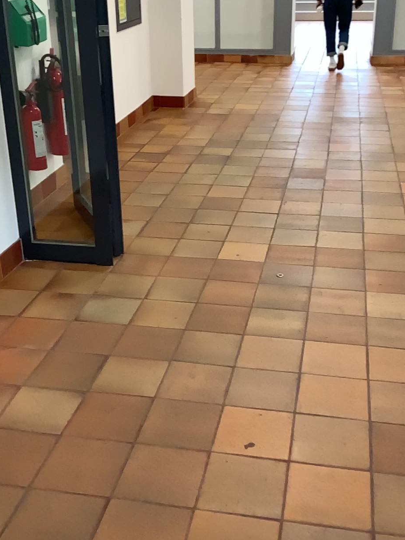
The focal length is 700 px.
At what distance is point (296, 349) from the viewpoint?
2833 millimetres

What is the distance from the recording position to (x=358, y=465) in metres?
2.21

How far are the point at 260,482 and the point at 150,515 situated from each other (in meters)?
0.34

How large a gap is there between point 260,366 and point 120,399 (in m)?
0.55

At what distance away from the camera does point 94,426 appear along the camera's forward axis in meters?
2.42

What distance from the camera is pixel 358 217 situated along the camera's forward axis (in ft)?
13.7

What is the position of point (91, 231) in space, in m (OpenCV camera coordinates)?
(-0.59, -0.21, 3.71)

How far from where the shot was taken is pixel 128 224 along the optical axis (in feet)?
13.5

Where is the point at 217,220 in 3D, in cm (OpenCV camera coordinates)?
(9, -29, 417)

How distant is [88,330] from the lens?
9.87 ft

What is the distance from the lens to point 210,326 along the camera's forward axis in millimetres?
3018

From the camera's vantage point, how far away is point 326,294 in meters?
3.28

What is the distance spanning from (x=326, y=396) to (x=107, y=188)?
1636 millimetres

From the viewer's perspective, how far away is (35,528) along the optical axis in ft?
6.55

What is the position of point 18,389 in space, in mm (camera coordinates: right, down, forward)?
(-671, 436, 2612)
